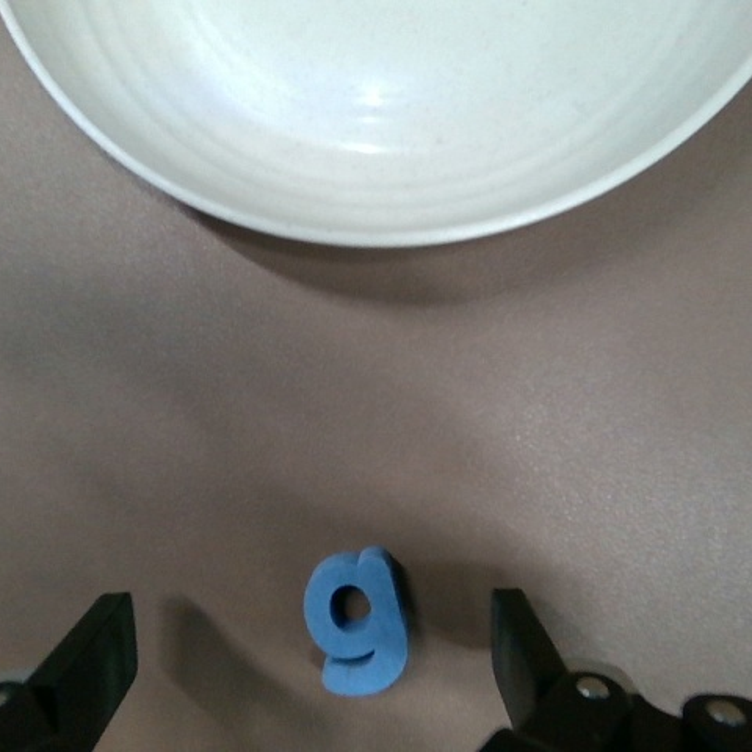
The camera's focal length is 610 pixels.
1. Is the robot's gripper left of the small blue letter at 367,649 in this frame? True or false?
True
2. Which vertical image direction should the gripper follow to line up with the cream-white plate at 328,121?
up
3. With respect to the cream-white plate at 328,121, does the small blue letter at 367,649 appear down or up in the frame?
down
